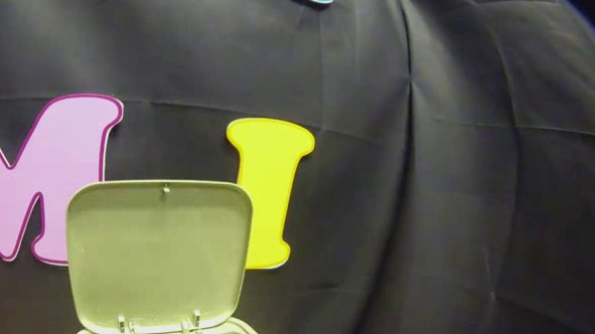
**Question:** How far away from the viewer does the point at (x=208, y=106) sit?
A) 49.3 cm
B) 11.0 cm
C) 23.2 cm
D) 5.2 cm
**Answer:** A

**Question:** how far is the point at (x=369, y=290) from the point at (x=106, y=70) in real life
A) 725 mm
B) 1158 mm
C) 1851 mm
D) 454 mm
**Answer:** A

